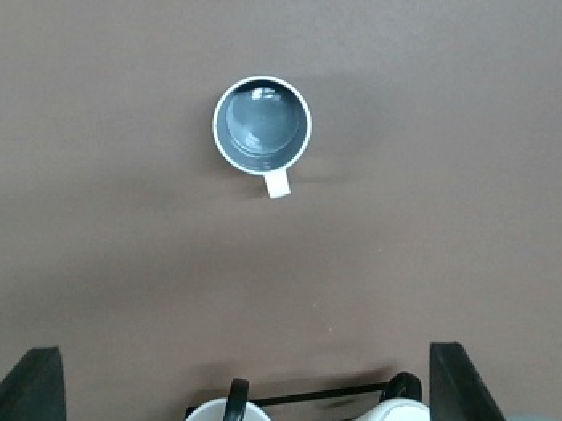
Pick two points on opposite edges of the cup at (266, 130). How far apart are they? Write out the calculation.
Physical span ≈ 9.0 cm
Opposite edges: (236, 168), (297, 93)
Apparent span = √((297 − 236)² + (168 − 93)²) = 97 px
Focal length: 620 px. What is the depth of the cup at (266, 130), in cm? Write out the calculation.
Distance = focal length × physical span / apparent span = 620 × 9.0 / 97 = 57.5 cm
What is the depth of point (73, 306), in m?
0.623
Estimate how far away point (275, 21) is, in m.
0.604
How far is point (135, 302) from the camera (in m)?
0.624
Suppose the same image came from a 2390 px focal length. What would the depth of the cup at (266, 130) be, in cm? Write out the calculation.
Distance = focal length × physical span / apparent span = 2390 × 9.0 / 97 = 221.8 cm
